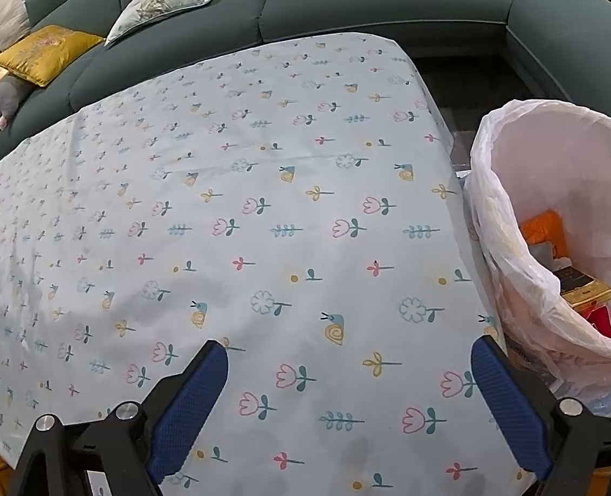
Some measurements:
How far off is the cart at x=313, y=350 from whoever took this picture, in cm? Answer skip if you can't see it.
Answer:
skip
depth of the flowered cloth at x=238, y=231
[cm]
Answer skip if you can't see it.
Answer:
25.4
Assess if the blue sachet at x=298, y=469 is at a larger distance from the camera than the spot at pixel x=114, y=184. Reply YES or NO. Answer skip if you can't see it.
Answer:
skip
